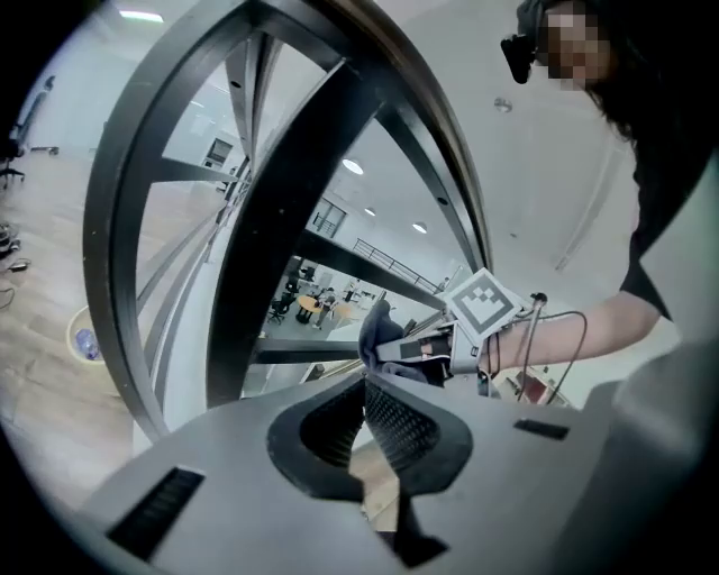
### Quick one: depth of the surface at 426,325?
Looks like 461.1 centimeters.

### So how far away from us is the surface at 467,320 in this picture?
Close to 16.1 centimeters.

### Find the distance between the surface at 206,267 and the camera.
The camera is 104.1 centimeters from the surface at 206,267.

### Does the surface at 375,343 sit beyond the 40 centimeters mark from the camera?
no

